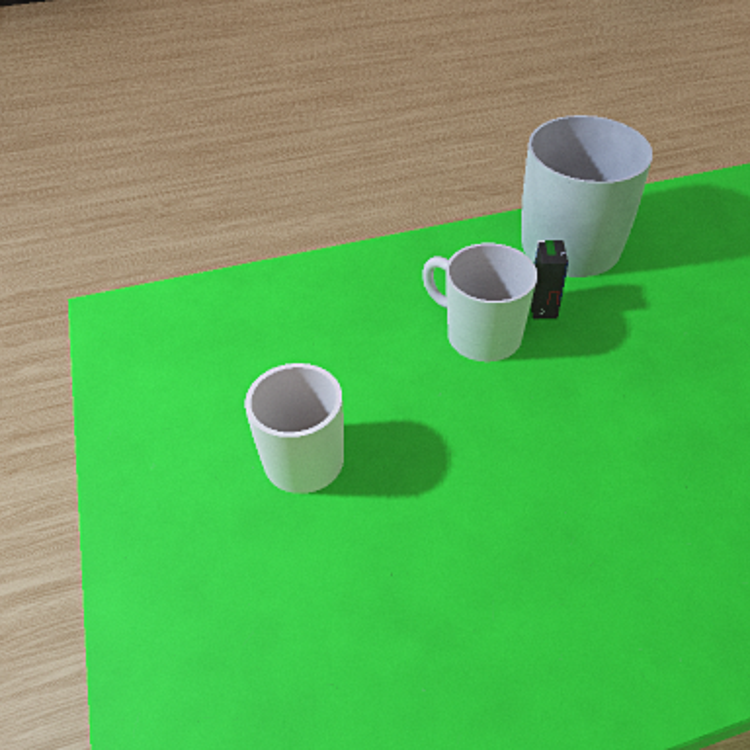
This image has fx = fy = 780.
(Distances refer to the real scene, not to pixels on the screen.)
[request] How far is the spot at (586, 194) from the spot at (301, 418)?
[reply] 333 mm
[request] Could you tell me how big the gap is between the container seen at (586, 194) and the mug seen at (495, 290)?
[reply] 71 mm
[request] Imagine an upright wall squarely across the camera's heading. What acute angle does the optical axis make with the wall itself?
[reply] 42 deg
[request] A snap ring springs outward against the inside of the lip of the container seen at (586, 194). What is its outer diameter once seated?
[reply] 113 mm
